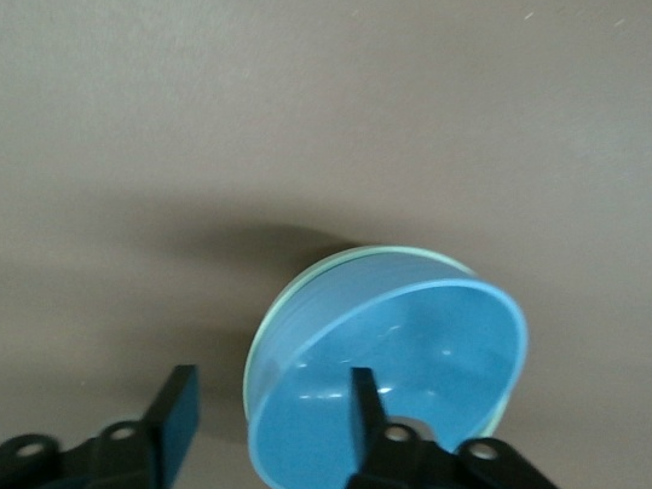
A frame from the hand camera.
What's the sideways correction so the jaws line up with the blue bowl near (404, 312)?
=> 6.8 cm right
Advance the TCP 5 cm along its approach direction: would it remain short of the blue bowl? Yes or no?
=> Yes
